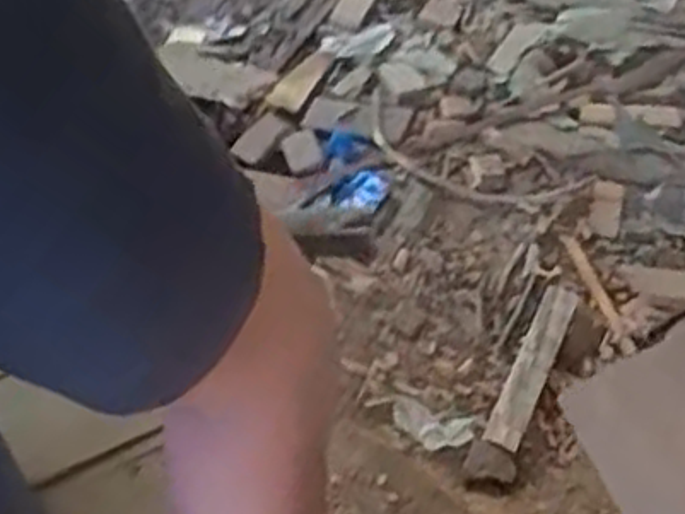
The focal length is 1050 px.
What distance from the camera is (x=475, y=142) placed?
138.0cm

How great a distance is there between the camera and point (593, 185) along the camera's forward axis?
52.50 inches

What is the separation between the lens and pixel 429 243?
4.241ft

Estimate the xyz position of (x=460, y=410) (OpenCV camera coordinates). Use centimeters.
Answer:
(13.1, 16.8, 116.0)

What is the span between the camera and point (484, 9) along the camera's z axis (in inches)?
61.55

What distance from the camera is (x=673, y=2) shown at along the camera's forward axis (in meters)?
1.51

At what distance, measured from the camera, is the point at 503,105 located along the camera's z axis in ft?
4.69

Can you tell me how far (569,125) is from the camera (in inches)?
54.64

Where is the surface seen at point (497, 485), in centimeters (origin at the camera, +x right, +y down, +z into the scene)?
(16.5, 24.0, 110.8)

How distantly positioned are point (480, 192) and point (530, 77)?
0.706 ft

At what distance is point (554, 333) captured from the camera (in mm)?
1204

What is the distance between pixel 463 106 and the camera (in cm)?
142.9

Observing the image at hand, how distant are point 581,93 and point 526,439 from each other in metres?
0.52

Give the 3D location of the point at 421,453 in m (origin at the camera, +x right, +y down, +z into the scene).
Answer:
(0.086, 0.206, 1.124)

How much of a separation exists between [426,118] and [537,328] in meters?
0.37
